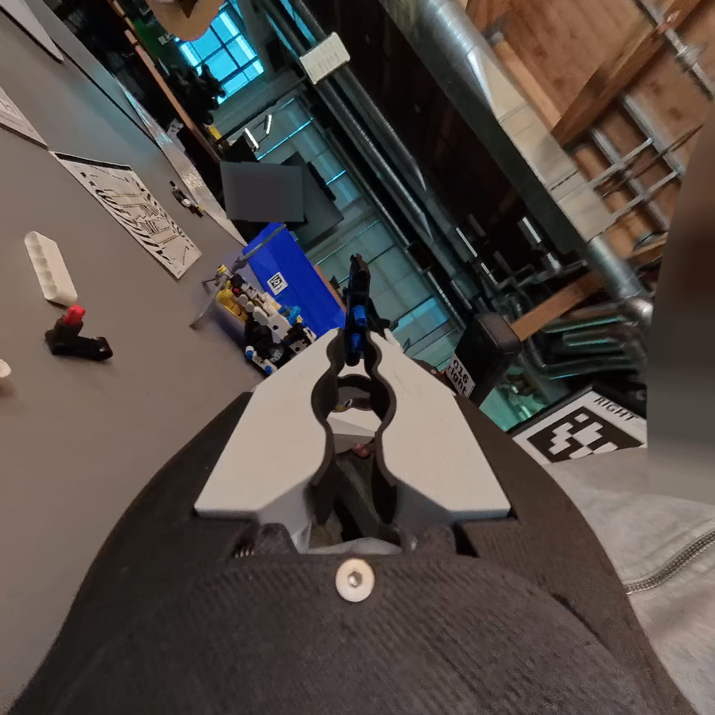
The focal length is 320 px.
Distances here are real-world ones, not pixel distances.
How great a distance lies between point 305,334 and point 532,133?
10.052 ft

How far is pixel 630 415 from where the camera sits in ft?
2.147

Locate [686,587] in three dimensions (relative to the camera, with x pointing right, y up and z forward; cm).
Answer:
(17.5, -12.3, 16.7)

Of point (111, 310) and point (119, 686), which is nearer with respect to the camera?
point (119, 686)

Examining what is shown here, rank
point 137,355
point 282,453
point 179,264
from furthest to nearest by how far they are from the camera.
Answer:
1. point 179,264
2. point 137,355
3. point 282,453

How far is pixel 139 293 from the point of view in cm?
20.9

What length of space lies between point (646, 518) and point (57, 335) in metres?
0.346

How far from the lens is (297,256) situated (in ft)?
2.012

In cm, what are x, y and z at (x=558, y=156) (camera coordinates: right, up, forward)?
(153.3, 152.5, 245.5)

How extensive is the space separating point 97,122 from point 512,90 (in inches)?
122.90

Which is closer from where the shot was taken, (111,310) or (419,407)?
(419,407)

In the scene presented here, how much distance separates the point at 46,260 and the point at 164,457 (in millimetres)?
100

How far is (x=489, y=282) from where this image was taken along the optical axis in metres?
4.710

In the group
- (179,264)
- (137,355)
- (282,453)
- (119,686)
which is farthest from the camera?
(179,264)

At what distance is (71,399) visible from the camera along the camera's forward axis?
119 millimetres

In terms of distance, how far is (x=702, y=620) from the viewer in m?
0.149

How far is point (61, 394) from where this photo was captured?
4.61 inches

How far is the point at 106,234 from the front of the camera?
0.217m

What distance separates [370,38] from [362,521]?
5760 mm

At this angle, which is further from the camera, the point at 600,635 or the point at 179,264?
the point at 179,264

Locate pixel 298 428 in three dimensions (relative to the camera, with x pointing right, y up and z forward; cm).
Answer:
(-1.5, -1.8, 8.3)

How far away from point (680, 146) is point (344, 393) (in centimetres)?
342.9

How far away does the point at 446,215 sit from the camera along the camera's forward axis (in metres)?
4.759
